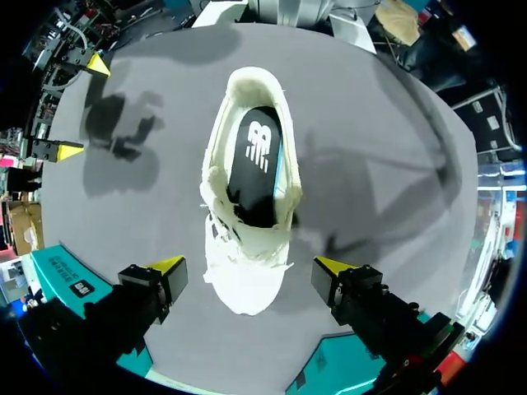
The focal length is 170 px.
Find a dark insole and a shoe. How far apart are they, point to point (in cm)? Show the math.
Dark insole: pixel (257, 160), depth ~ 19.8 cm
Shoe: pixel (249, 188), depth ~ 20.0 cm
Offset across the image ~ 3.3 cm
Depth offset = 20.0 - 19.8 = 0.2 cm
Total distance = sqrt(offset across the image**2 + depth offset**2) = sqrt(3.3**2 + 0.2**2) = 3.3 cm
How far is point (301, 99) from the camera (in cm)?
23.4
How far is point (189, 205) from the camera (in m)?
0.24
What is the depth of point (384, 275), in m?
0.24
